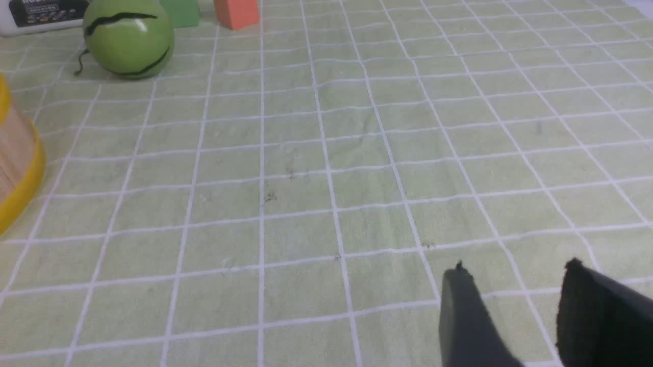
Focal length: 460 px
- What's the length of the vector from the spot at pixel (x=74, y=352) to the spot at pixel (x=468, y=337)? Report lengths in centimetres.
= 20.9
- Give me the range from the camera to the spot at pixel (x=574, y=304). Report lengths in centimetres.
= 11.2
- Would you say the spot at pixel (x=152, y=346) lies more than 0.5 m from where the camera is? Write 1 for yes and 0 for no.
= 0
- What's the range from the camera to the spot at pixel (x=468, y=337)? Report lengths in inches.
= 3.3
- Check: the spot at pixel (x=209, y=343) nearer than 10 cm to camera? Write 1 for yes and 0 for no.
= 0
